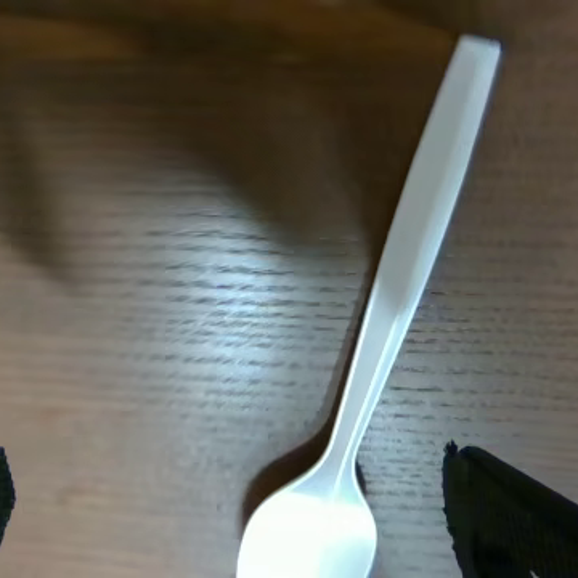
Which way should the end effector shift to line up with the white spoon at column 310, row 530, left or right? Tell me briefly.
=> Right!
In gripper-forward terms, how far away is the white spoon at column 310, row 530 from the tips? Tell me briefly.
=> Around 0.032 m forward.
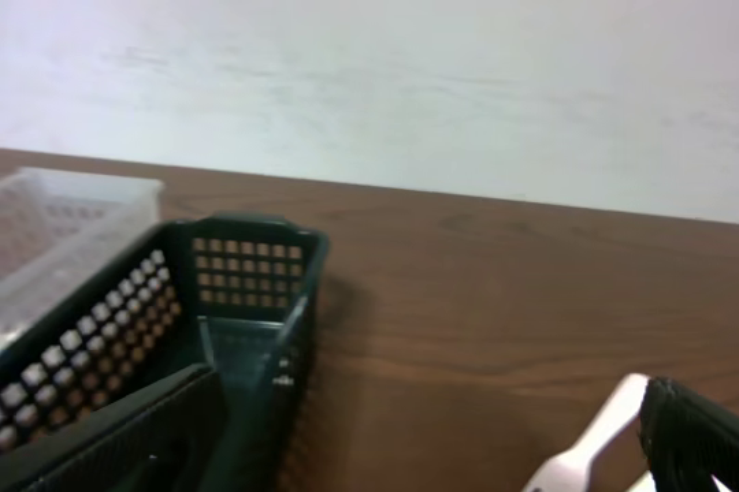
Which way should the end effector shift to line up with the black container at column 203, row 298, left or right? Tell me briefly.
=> Left!
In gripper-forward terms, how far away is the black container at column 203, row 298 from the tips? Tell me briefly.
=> Around 0.229 m forward.
